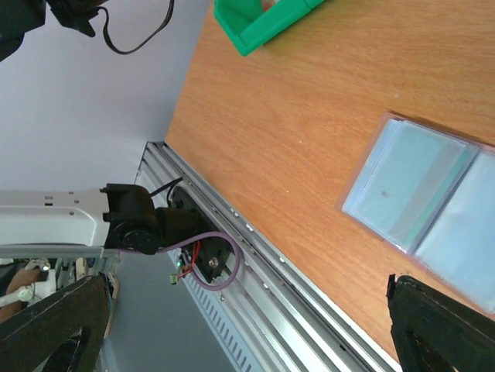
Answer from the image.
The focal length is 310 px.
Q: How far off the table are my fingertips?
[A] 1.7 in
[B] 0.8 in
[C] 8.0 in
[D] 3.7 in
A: C
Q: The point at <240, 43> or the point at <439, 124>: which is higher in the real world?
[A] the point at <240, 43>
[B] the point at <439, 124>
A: A
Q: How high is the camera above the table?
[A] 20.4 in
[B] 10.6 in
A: B
